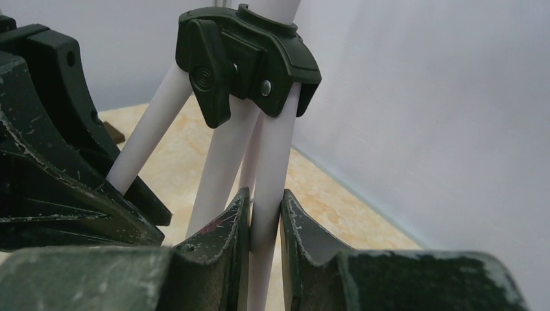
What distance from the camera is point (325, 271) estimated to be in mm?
41

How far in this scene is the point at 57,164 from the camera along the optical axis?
0.125 metres

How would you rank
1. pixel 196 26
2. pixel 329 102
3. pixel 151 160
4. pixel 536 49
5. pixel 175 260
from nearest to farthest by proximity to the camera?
pixel 175 260 < pixel 196 26 < pixel 536 49 < pixel 151 160 < pixel 329 102

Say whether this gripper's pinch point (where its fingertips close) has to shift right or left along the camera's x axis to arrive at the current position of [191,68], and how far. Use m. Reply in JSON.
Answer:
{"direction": "left", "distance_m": 0.032}

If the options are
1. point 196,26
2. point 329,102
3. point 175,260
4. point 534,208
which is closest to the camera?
point 175,260

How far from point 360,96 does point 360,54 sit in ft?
0.239

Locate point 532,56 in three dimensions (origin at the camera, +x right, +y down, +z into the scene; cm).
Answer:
(31.4, -12.4, 33.9)

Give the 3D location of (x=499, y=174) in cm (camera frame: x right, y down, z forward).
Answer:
(31.7, 2.4, 39.1)

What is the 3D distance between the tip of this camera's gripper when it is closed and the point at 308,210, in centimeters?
34.7

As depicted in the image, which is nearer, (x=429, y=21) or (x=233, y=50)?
(x=233, y=50)

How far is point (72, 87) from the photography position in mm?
138

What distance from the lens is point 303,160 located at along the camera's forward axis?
0.595 metres

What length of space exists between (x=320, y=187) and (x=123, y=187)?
420mm

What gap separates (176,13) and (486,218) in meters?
0.709

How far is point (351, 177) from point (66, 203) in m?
0.508

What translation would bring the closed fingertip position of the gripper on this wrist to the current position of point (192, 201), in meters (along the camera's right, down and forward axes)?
(-0.126, 0.050, 0.294)

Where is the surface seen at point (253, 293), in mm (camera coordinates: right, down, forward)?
(-10, 61, 126)

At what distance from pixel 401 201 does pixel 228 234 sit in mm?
495

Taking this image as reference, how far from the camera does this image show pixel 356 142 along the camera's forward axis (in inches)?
21.67

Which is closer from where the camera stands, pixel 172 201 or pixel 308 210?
pixel 172 201

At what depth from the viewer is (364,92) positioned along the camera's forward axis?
0.512 m

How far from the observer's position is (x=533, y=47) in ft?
1.105

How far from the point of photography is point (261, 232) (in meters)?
0.127

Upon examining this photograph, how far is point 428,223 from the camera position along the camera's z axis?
48.4 centimetres

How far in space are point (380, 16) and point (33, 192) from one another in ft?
1.632

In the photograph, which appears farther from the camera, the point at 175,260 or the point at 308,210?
the point at 308,210

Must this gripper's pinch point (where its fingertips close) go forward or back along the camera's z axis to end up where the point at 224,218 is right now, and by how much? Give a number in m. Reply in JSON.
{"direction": "back", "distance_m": 0.046}
